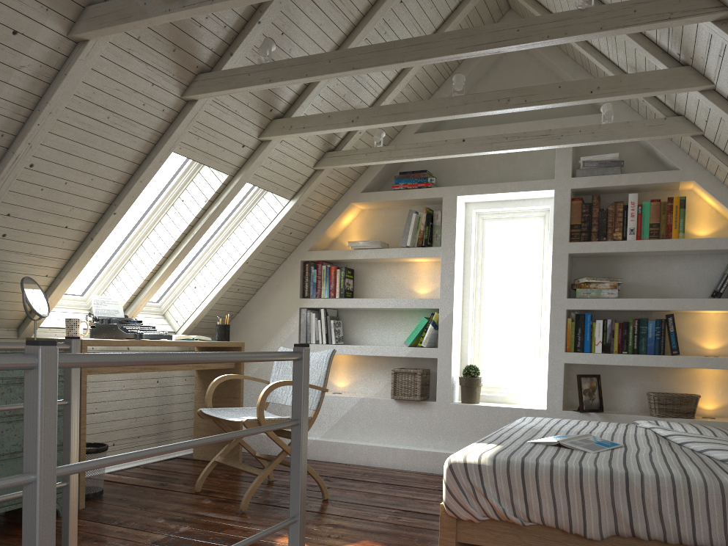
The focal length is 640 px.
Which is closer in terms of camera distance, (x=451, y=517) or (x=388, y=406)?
(x=451, y=517)

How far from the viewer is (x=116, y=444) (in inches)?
153

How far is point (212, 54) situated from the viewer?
114 inches

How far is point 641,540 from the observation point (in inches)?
76.0

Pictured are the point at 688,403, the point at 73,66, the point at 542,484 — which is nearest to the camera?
the point at 542,484

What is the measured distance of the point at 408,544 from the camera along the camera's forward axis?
254cm

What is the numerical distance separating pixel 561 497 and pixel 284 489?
1.89 m

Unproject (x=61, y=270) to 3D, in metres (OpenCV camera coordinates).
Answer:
(-1.50, -0.01, 3.23)

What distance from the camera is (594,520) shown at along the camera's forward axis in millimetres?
1935

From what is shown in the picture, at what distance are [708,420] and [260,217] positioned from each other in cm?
291

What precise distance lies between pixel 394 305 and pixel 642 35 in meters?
2.13

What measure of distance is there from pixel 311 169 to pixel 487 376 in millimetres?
1789

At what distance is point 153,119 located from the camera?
9.64 feet

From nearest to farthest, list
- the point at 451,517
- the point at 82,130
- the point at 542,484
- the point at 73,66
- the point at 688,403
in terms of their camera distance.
the point at 542,484 < the point at 451,517 < the point at 73,66 < the point at 82,130 < the point at 688,403

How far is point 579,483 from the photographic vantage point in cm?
197

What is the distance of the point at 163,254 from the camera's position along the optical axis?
3.69 m

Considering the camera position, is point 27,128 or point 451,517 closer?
point 451,517

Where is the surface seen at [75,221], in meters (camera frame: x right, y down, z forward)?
(-1.34, -0.23, 3.06)

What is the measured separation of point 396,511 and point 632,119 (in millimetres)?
2573

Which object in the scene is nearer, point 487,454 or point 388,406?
point 487,454

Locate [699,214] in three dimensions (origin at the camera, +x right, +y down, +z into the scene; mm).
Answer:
(1943, -333, 3805)

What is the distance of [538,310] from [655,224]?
2.95 ft

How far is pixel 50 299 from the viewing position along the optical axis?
3260mm
